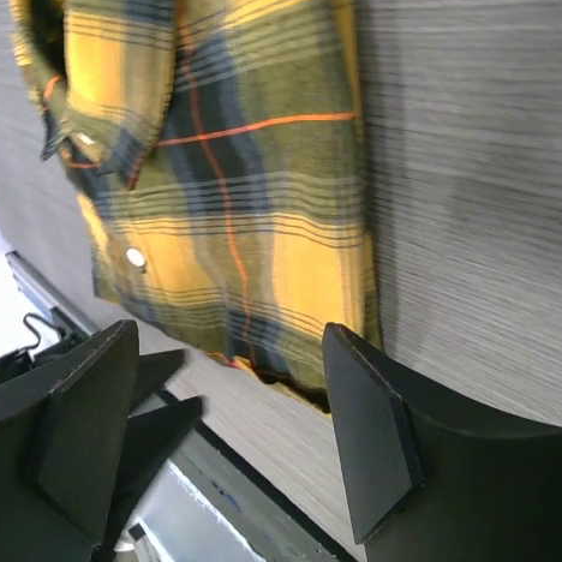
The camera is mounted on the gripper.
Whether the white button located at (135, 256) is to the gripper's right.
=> no
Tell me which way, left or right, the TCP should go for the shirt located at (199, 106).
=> left
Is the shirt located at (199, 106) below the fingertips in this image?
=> no
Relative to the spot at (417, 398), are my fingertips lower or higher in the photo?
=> higher
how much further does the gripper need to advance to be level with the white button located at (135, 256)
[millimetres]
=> 107 millimetres
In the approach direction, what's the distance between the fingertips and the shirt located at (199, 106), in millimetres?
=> 101 millimetres
